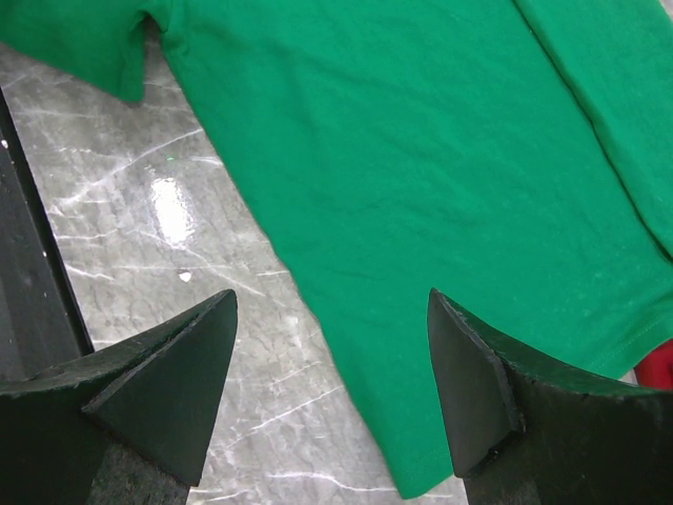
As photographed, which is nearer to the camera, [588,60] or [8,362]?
[8,362]

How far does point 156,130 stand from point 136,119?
0.016 m

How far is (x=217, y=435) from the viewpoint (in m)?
0.281

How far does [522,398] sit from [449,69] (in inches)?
11.51

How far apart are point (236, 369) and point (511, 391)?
24.2 centimetres

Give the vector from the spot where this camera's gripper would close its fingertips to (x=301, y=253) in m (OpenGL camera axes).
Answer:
(-0.025, 0.017, -0.142)

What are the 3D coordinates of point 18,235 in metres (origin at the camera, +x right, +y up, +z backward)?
(-0.218, 0.010, -0.273)

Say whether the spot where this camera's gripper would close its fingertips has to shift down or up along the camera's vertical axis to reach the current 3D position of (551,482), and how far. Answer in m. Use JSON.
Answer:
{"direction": "down", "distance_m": 0.018}

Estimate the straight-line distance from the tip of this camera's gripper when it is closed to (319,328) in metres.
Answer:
0.147

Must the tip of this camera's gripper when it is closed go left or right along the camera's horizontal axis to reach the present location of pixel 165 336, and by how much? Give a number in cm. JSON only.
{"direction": "left", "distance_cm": 3.8}

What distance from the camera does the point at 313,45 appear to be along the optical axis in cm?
29.9

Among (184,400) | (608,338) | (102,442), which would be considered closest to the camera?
(102,442)

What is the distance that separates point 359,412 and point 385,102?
22.4 cm

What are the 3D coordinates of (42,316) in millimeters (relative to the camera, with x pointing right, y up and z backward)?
(-201, -44, -272)

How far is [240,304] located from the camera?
287 millimetres

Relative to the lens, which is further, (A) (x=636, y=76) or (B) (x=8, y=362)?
(A) (x=636, y=76)

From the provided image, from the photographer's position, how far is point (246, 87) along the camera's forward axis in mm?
293

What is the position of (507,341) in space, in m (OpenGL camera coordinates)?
(0.038, -0.021, -0.097)

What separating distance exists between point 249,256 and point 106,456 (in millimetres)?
223

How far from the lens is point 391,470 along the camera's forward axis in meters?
0.289

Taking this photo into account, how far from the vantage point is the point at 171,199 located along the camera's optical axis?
11.26 inches

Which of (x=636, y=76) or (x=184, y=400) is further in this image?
(x=636, y=76)

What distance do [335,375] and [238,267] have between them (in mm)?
102

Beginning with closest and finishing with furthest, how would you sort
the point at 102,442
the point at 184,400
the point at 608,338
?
the point at 102,442
the point at 184,400
the point at 608,338

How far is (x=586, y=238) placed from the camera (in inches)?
12.34

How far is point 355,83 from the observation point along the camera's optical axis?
0.301 meters

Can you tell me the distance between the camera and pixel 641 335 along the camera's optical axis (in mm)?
307
